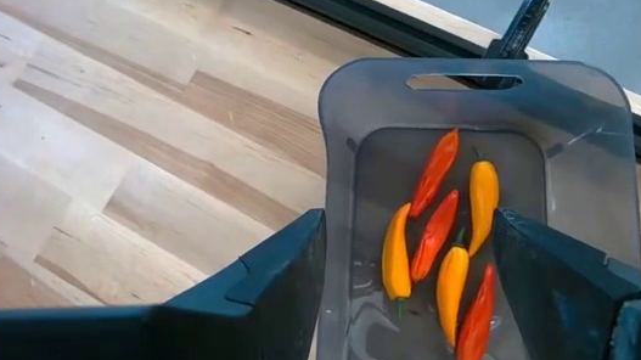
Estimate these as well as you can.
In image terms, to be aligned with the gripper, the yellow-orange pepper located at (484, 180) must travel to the left.
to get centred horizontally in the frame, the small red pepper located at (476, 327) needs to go left.
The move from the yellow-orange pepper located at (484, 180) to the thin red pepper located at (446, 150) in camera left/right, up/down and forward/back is 0.8 in to the left, 0.7 in up and 0.3 in forward.
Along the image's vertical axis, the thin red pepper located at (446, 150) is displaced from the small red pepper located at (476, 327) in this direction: up.
